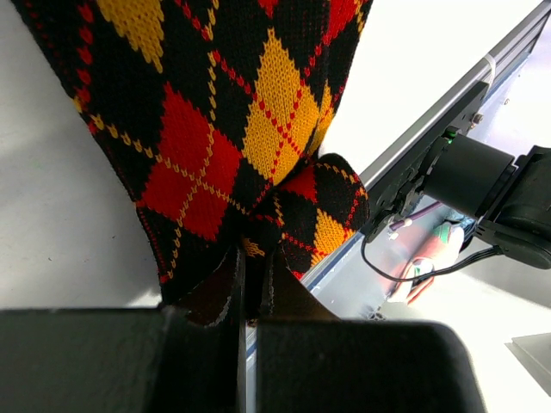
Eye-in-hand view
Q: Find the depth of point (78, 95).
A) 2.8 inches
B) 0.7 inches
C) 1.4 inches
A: A
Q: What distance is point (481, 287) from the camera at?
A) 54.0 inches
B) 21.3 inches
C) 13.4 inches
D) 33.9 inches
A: D
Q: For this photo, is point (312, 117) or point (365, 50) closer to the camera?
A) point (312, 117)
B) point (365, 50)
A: A
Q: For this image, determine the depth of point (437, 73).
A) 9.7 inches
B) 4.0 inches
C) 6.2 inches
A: A
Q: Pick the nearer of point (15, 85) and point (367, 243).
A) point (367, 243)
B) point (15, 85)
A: B
